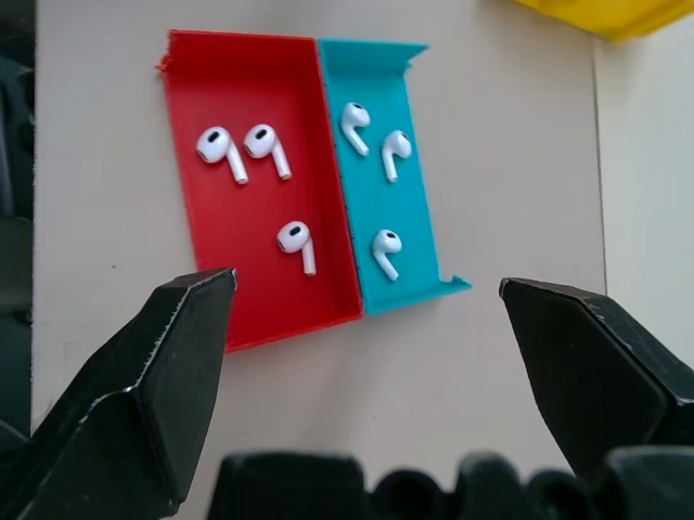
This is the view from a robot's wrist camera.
I need the actual distance from the spot at pixel (343, 389) to the spot at pixel (233, 167), not the on-screen one. Tell me briefly.
I'd say 13.6 centimeters.

How far off is the spot at pixel (360, 424) from whoever took this picture? Tell me briefly.
Looks like 24.5 centimeters.

Tell me the distance between the camera and the spot at pixel (343, 389). Tell me briefly.
Its depth is about 24.3 centimeters.

Estimate how far from the lens the spot at pixel (99, 118) is. Tell me briefly.
About 20.3 centimeters.

